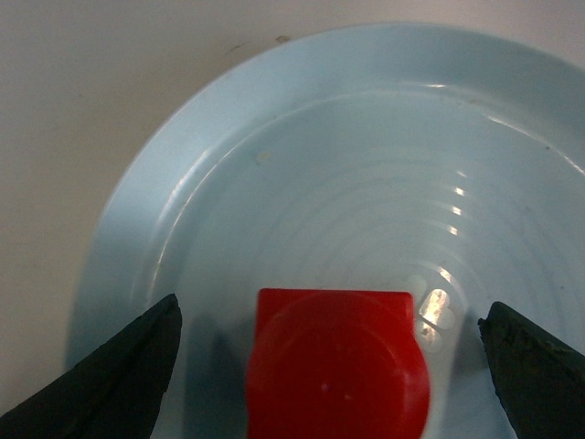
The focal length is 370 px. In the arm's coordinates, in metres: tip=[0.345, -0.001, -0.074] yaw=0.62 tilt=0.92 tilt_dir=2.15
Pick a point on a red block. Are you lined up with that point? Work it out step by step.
Red block: pixel (337, 363)
Going straight down, the gripper lands at: (332, 309)
Gap right in the image ≈ -0.003 m
Gap up in the image ≈ -0.016 m
Image right, in the arm's axes = (cos(yaw), sin(yaw)) = (cos(0.62), sin(0.62)) = (0.814, 0.581)
Image up, in the arm's axes = (-sin(yaw), cos(yaw)) = (-0.581, 0.814)
Move = gap right × image right + gap up × image up = -0.003 × (0.814, 0.581) + (-0.016) × (-0.581, 0.814) = (0.007, -0.015) m
Target = tip + move = (0.345, -0.001) + (0.007, -0.015) = (0.352, -0.016) m
Length of the move = √(0.007² + (-0.015)²) = 0.017 m
Lined up (within 0.02 m)? 0.017 < 0.02, so yes
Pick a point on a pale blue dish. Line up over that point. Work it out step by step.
Pale blue dish: pixel (165, 210)
Going straight down, the gripper lands at: (332, 309)
Gap right in the image ≈ -0.052 m
Gap up in the image ≈ 0.029 m
Image right, in the arm's axes = (cos(yaw), sin(yaw)) = (cos(0.62), sin(0.62)) = (0.814, 0.581)
Image up, in the arm's axes = (-sin(yaw), cos(yaw)) = (-0.581, 0.814)
Move = gap right × image right + gap up × image up = -0.052 × (0.814, 0.581) + 0.029 × (-0.581, 0.814) = (-0.059, -0.007) m
Target = tip + move = (0.345, -0.001) + (-0.059, -0.007) = (0.286, -0.008) m
Length of the move = √((-0.059)² + (-0.007)²) = 0.059 m
Lined up before the move (within 0.02 m)? 0.059 ≥ 0.02, so no
